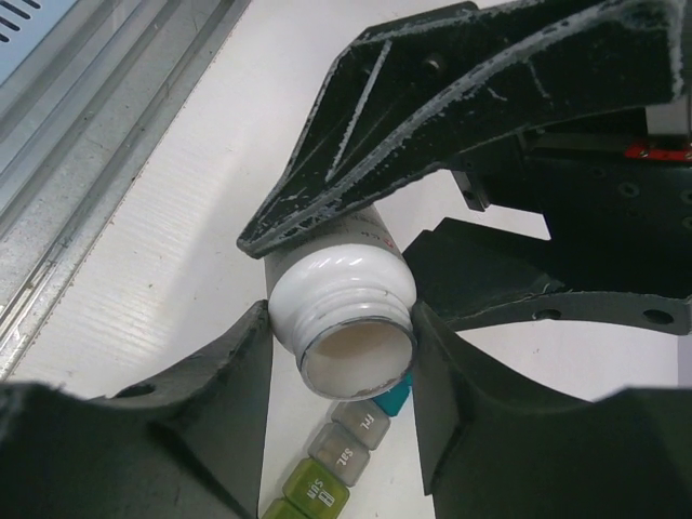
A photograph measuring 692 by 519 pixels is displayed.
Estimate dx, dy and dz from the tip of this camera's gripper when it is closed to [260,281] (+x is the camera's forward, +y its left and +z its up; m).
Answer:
(0.159, 0.063, 0.004)

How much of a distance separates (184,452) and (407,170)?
8.4 centimetres

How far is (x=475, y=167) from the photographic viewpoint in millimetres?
157

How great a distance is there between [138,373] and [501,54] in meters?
0.259

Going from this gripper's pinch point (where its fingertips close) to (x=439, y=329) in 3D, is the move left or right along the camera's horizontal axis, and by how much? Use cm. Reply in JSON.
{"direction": "right", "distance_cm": 2.7}

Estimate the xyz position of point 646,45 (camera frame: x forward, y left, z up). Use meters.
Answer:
(0.076, -0.055, 0.040)

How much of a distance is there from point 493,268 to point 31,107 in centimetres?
29.0

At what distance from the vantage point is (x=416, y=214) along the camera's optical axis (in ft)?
1.307

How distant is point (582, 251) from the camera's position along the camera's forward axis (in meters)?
0.146

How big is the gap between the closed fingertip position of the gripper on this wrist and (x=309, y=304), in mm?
27

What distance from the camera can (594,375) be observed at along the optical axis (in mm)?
485

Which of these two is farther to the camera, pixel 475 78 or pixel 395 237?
pixel 395 237

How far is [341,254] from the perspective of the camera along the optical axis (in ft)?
0.416

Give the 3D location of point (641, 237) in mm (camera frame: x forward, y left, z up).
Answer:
(128, -90, 8)

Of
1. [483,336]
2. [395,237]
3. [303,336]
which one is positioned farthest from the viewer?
[483,336]

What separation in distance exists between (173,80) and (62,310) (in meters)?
0.180

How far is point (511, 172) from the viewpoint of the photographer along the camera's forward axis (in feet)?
0.479

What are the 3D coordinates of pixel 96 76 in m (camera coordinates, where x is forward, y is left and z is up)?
(0.284, 0.171, 0.127)

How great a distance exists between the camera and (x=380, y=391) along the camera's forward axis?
135 millimetres

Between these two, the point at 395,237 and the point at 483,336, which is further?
the point at 483,336

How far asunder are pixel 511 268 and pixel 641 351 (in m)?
0.526

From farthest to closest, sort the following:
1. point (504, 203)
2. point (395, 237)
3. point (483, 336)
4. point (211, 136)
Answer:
1. point (483, 336)
2. point (395, 237)
3. point (211, 136)
4. point (504, 203)

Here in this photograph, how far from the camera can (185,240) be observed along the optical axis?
0.945ft

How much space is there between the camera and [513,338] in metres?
0.429

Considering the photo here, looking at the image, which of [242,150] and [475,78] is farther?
[242,150]

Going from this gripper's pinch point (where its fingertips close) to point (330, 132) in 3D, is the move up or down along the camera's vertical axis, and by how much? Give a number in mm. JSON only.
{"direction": "up", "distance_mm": 62}

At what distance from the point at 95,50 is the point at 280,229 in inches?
10.22
